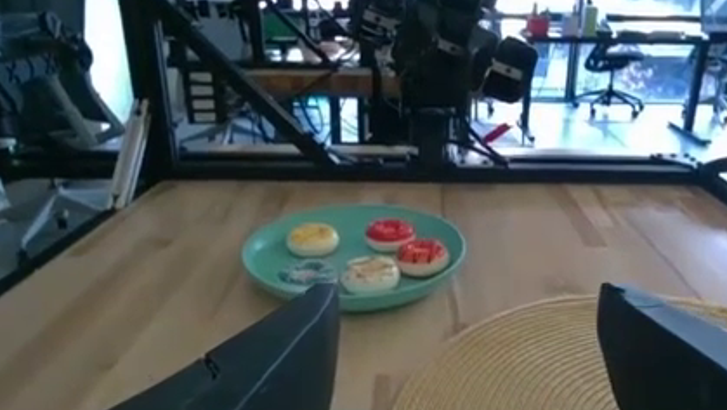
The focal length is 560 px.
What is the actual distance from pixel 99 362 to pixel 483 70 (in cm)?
41.8

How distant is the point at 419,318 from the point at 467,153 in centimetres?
39.3

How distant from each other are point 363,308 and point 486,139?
420 mm

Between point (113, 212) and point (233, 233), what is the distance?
160mm

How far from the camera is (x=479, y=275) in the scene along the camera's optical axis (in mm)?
494

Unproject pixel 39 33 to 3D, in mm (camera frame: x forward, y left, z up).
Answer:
(857, 454, 241)

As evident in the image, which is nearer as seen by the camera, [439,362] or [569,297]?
[439,362]

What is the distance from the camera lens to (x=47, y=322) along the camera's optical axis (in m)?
0.454

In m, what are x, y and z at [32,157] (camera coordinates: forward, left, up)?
(0.822, 0.446, 0.064)

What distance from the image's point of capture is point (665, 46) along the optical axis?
3.556 meters

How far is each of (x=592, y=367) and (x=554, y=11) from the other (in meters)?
3.680

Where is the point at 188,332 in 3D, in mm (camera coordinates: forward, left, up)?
(431, 128, -94)

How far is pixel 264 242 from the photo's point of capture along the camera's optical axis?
53.8 centimetres

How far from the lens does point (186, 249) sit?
0.572 m

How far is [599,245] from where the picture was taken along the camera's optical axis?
545 millimetres

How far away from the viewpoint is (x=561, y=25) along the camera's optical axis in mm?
3603

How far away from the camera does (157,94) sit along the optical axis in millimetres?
742

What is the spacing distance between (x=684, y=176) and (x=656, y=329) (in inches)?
29.51

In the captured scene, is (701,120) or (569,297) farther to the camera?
(701,120)

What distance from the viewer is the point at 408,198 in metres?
0.690

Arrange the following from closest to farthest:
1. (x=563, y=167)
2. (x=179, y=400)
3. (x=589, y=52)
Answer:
1. (x=179, y=400)
2. (x=563, y=167)
3. (x=589, y=52)

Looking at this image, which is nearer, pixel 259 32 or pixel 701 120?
pixel 259 32

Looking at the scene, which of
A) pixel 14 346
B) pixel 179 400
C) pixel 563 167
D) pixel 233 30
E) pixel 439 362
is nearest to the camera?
pixel 179 400
